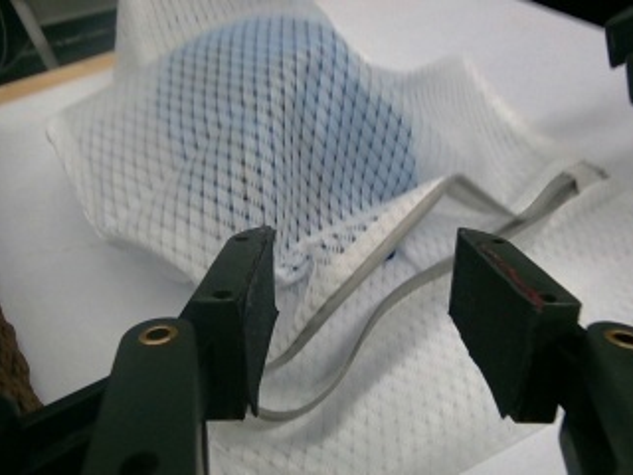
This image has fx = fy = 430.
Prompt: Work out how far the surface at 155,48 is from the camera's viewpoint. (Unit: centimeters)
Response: 24.6 cm

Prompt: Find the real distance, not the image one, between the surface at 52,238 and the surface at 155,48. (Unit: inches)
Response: 4.8 in

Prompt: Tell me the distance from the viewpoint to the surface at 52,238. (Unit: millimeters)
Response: 241 mm

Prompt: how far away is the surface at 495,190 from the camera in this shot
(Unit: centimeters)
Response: 24.9 cm

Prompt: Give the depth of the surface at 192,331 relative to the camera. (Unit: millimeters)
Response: 69 mm

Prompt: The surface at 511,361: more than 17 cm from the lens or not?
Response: no

